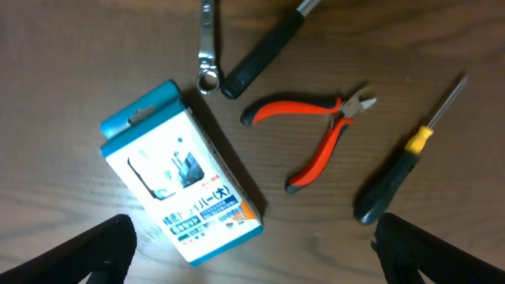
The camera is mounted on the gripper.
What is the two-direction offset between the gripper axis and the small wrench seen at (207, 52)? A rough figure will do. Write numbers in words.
left by three centimetres / up by five centimetres

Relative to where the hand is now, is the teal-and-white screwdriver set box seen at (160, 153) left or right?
left

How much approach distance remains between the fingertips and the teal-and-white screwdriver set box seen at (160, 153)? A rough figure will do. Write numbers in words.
ten centimetres

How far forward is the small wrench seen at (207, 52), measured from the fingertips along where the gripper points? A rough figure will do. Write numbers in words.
thirteen centimetres

